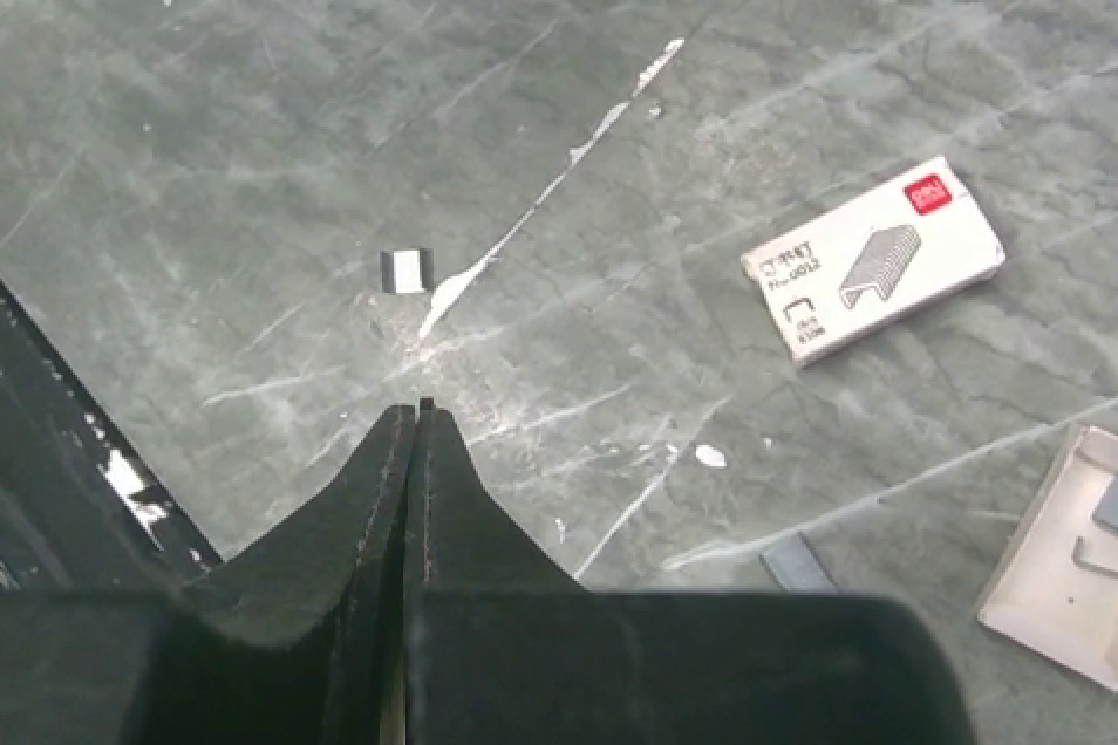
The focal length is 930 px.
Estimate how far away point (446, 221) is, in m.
0.28
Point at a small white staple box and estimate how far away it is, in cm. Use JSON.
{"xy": [915, 237], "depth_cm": 21.9}
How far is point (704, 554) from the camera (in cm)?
24.7
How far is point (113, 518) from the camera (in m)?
0.31
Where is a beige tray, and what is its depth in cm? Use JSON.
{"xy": [1076, 589], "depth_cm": 21.7}
